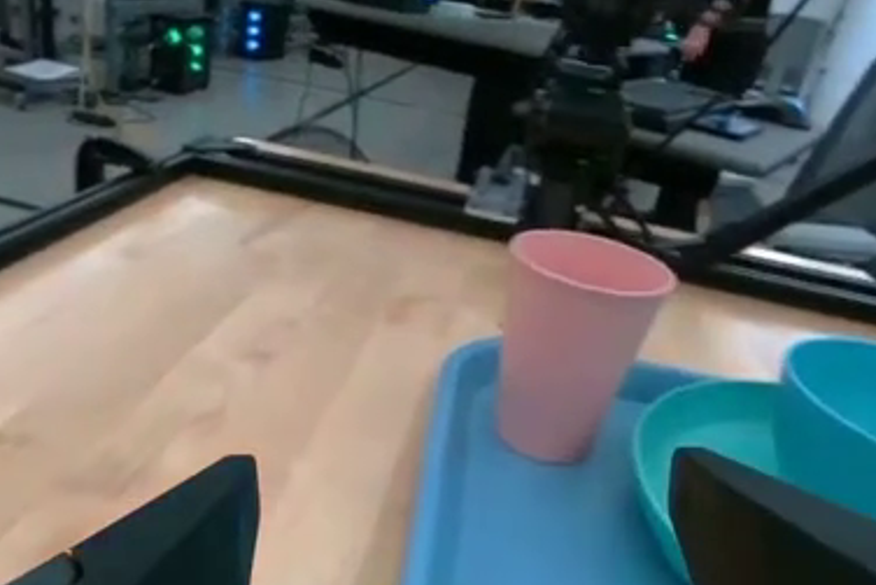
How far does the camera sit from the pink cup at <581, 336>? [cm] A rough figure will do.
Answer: Its depth is about 38cm.
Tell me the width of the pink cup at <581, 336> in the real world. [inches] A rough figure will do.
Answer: 3in, roughly.
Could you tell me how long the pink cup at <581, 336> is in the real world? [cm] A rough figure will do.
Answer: close to 12cm
